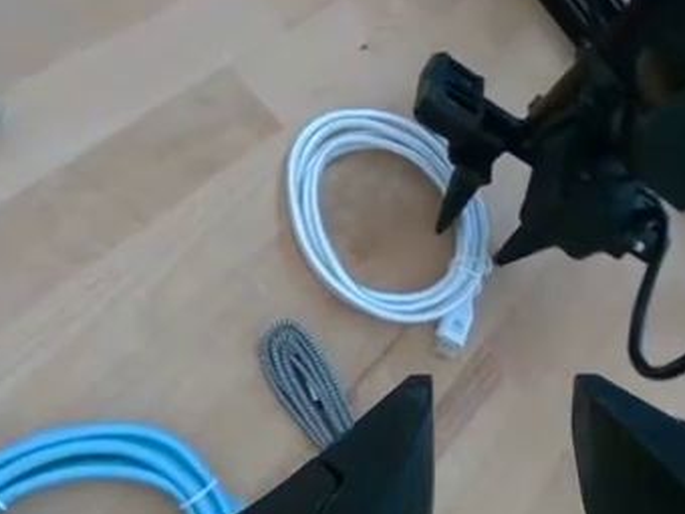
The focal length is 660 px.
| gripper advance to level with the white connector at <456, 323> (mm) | 287 |
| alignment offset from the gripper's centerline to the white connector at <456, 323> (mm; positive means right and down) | (-1, 111) |
